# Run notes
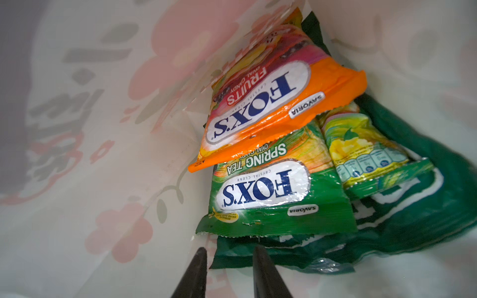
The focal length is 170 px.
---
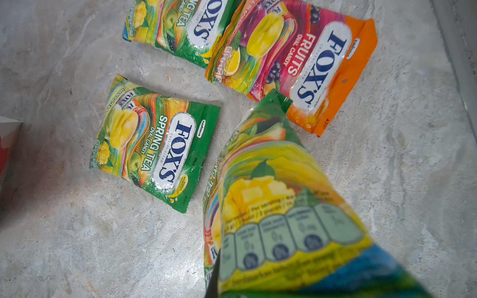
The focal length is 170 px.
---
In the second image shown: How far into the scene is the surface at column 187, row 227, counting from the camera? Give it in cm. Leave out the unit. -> 23.3
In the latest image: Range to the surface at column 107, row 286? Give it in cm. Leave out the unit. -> 24.9
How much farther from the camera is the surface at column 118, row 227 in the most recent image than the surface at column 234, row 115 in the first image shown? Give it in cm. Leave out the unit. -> 9.0
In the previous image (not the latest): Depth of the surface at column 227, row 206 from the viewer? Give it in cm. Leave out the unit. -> 17.7
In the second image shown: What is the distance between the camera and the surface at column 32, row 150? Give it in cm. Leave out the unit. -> 29.0
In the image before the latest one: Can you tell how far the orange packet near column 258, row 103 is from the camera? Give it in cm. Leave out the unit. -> 14.6
